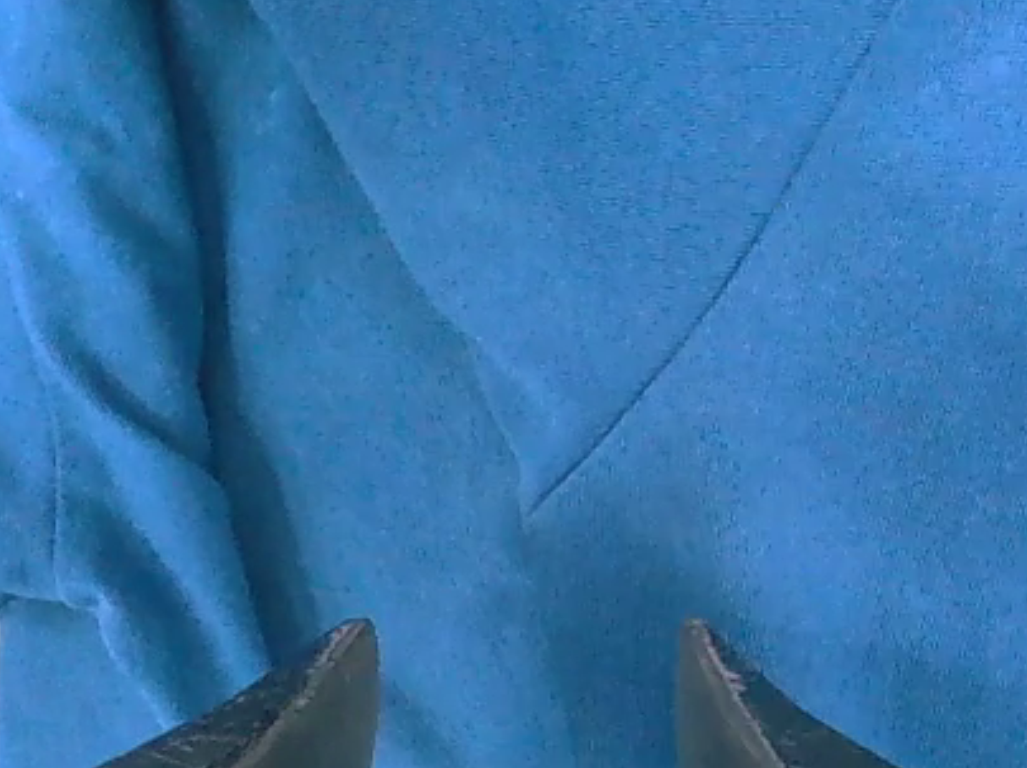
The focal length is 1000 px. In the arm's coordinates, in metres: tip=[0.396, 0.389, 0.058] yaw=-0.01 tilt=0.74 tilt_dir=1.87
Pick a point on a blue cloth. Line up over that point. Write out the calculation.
Blue cloth: at (528, 292)
Where the gripper would land: (584, 589)
Offset right in the image ≈ -0.010 m
Offset up in the image ≈ 0.053 m
Image right, in the arm's axes = (cos(yaw), sin(yaw)) = (cos(-0.01), sin(-0.01)) = (1.000, -0.010)
Image up, in the arm's axes = (-sin(yaw), cos(yaw)) = (0.010, 1.000)
Move = offset right · image right + offset up · image up = -0.010 · (1.000, -0.010) + 0.053 · (0.010, 1.000) = (-0.009, 0.053) m
New position = tip + move = (0.396, 0.389) + (-0.009, 0.053) = (0.387, 0.442) m
Length of the move = √((-0.009)² + 0.053²) = 0.054 m
Lined up before moving (within 0.02 m)? 0.054 ≥ 0.02, so no
